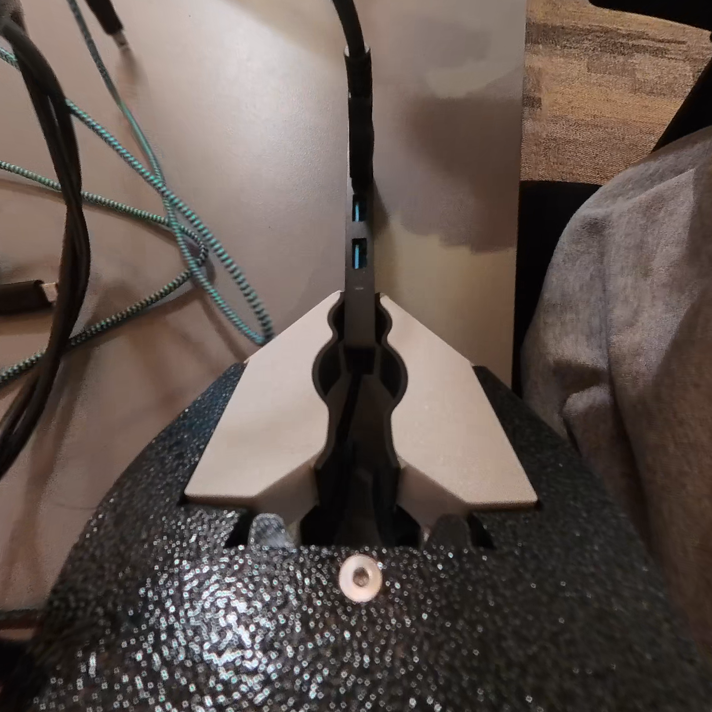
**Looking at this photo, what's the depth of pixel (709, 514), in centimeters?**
It's 18 centimeters away.

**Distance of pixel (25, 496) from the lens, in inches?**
Pixel (25, 496) sits about 5 inches away.

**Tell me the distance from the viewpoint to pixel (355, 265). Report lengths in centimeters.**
The camera is 13 centimeters from pixel (355, 265).

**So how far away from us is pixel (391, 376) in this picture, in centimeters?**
Close to 10 centimeters.

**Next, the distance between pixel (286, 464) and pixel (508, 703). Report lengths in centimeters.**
Roughly 5 centimeters in a straight line.

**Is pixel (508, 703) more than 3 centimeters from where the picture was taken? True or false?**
True

